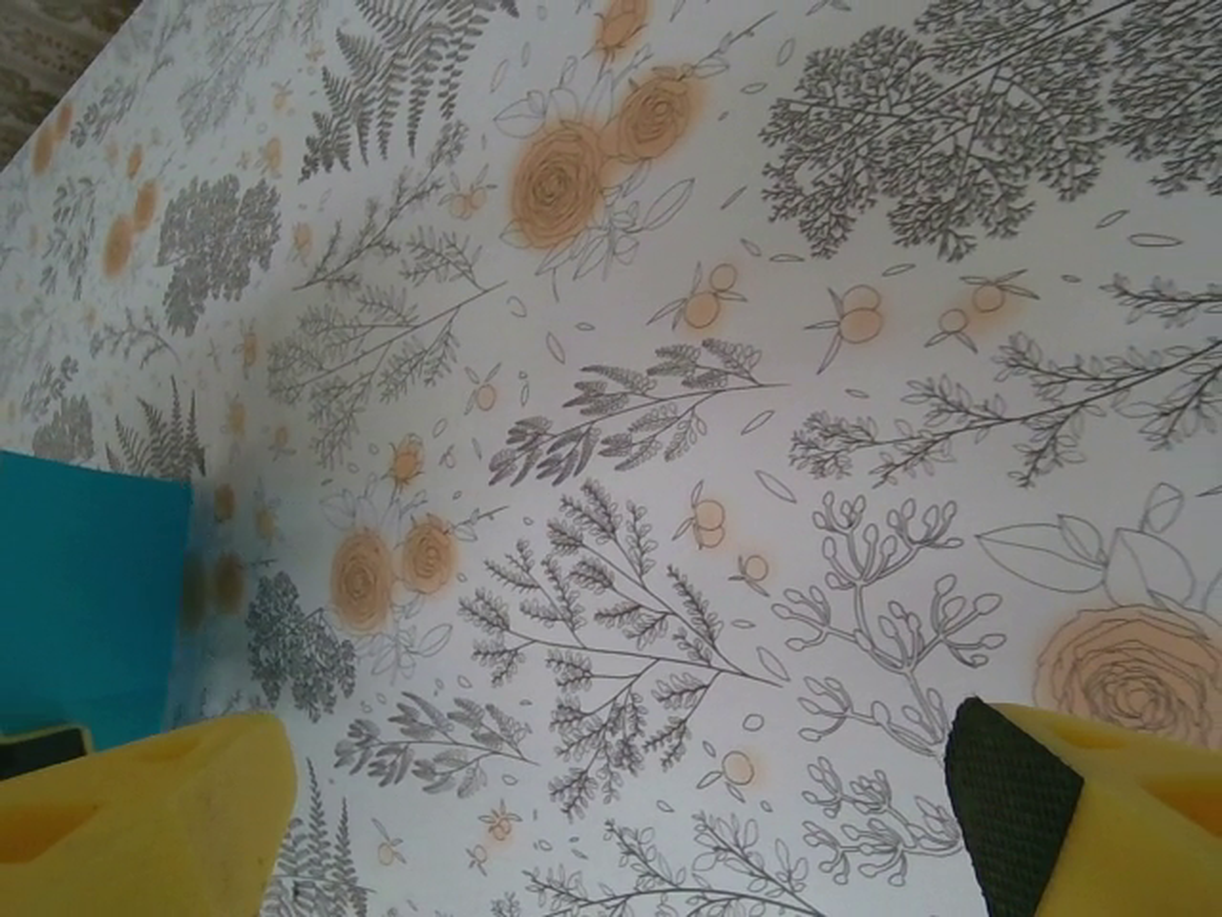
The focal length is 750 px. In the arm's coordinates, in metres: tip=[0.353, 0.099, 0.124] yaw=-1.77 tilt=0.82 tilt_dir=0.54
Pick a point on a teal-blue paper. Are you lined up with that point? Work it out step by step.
Teal-blue paper: pixel (90, 539)
Where the gripper would land if lowered vertically: (888, 648)
Offset right in the picture ≈ -0.326 m
Offset up in the picture ≈ 0.035 m
Picture right, in the arm's axes = (cos(yaw), sin(yaw)) = (cos(-1.77), sin(-1.77)) = (-0.198, -0.980)
Picture up, in the arm's axes = (-sin(yaw), cos(yaw)) = (0.980, -0.198)
Move = offset right × picture right + offset up × picture up = -0.326 × (-0.198, -0.980) + 0.035 × (0.980, -0.198) = (0.099, 0.313) m
Target = tip + move = (0.353, 0.099) + (0.099, 0.313) = (0.452, 0.412) m
Distance to move = √(0.099² + 0.313²) = 0.328 m
Lined up (within 0.02 m)? 0.328 ≥ 0.02, so no
